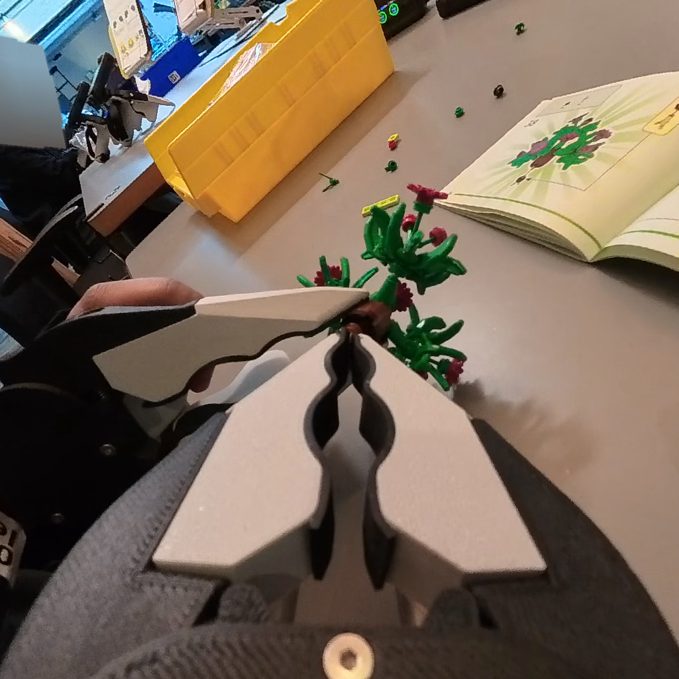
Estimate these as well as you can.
> Does the camera see the spot at (586, 472) at a greater distance than the spot at (201, 189)?
no
> Please verify whether the lens is less than 20cm from the spot at (210, 498).
yes
> How far is the spot at (575, 104) from me, looking through this camera, in cm?
26.3cm
> The spot at (1, 260) or the spot at (582, 107): which one is farther away from the camera?
the spot at (1, 260)
> Less than 10cm from the camera: is that where the spot at (60, 429) is?
no
> For the log: distance between the spot at (210, 498) and the spot at (582, 107), in cm?
29.5cm
